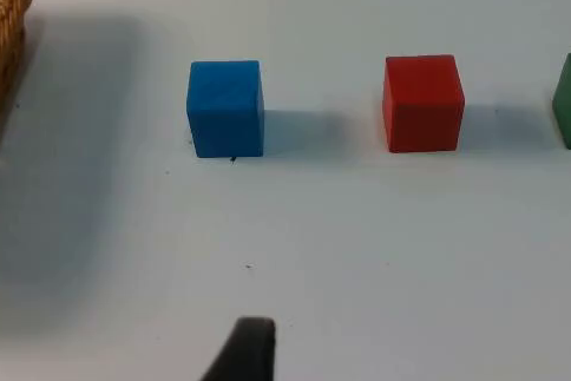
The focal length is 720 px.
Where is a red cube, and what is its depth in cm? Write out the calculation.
Location: (421, 103)
Edges: (421, 55), (425, 151)
Span in the image = √((425 − 421)² + (151 − 55)²) = 96 px
Physical span ≈ 6.9 cm
Depth = focal length × physical span ÷ span in the image = 720 × 6.9 ÷ 96 = 51.8 cm
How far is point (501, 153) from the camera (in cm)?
52.1
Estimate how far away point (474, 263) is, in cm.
46.1
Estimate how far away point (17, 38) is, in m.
0.57
